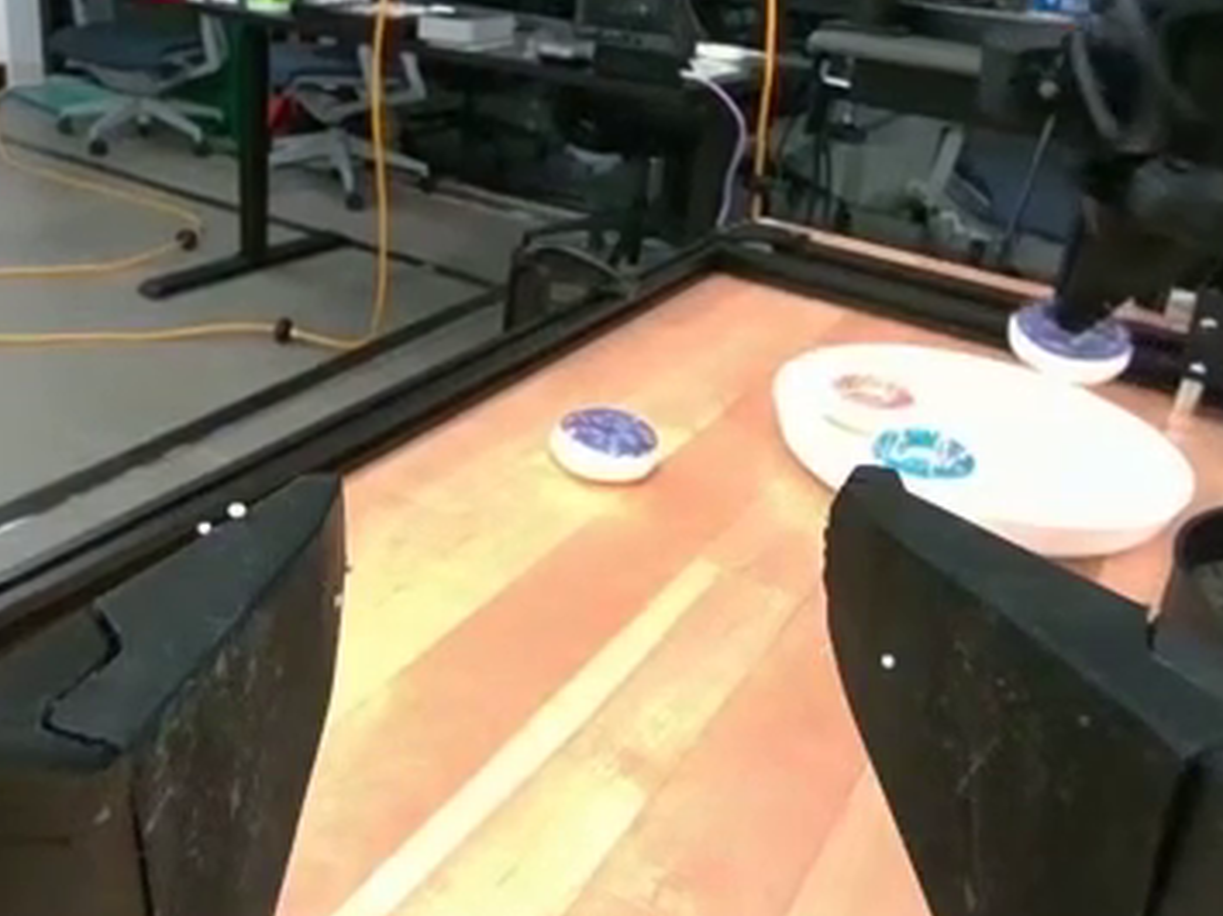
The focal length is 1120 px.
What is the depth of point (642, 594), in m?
0.43
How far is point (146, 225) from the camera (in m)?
3.52
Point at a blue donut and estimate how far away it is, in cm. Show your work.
Location: (931, 442)
Edge pixels: (873, 448), (972, 457)
Span in the image = √((972 − 873)² + (457 − 448)²) = 99 px
True span ≈ 4.7 cm
Distance from the camera = focal length × true span ÷ span in the image = 1120 × 4.7 ÷ 99 = 53.2 cm
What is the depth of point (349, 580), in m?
0.42
